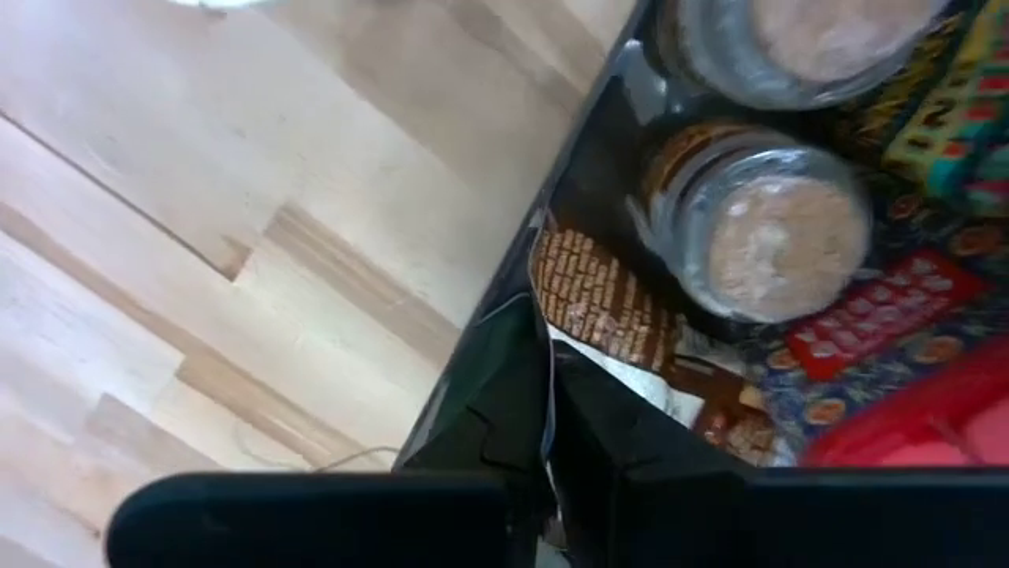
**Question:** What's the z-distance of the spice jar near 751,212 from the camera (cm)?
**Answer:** 9.9cm

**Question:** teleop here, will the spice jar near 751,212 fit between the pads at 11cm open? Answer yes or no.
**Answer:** Yes

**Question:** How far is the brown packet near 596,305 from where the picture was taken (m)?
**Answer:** 0.131m

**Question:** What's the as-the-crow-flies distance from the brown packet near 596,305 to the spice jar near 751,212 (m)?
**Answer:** 0.045m

